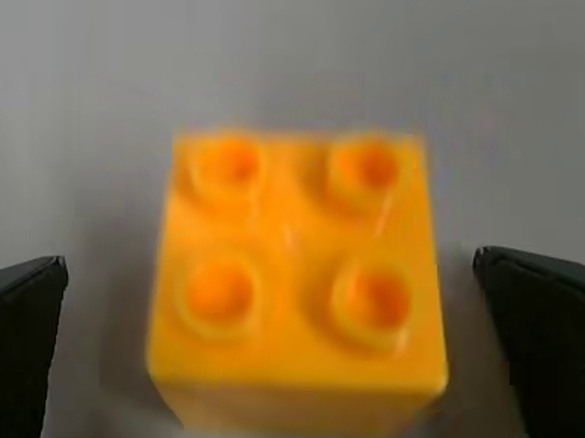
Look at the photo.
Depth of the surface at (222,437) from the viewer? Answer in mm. Approx. 94 mm
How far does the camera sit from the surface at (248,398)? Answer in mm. Approx. 79 mm
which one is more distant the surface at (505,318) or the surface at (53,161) The surface at (53,161)
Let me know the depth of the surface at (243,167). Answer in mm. Approx. 82 mm
